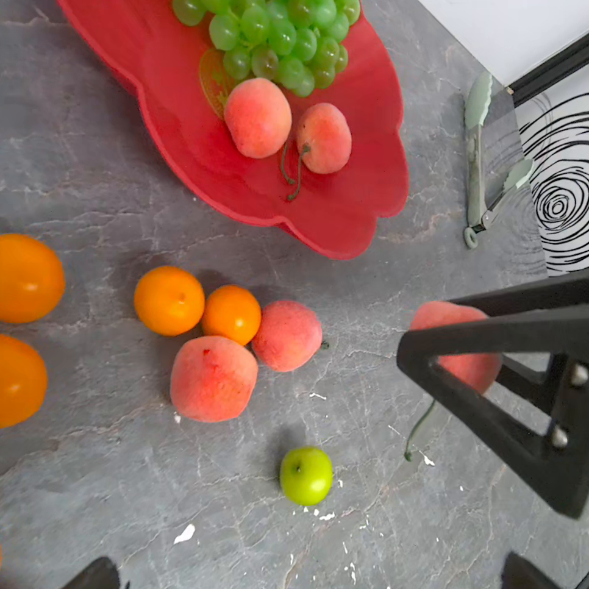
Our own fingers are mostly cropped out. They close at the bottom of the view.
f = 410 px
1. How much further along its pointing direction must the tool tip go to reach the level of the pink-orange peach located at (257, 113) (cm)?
21.2
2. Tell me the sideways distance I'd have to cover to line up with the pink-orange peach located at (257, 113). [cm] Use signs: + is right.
-3.2
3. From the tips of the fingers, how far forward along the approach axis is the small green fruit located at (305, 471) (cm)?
11.4
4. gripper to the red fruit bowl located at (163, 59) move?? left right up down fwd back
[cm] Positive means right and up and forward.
(-8.9, 11.8, 22.9)
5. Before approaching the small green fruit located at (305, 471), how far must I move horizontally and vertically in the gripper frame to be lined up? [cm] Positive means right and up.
(-0.3, -8.0)
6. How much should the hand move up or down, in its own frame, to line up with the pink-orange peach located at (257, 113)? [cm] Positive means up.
9.1
